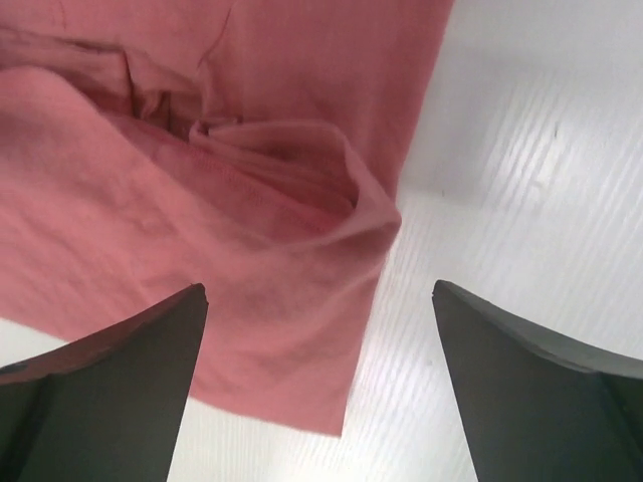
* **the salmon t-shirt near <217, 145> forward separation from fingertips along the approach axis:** 2.8 in.
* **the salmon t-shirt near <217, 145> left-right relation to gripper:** Left.
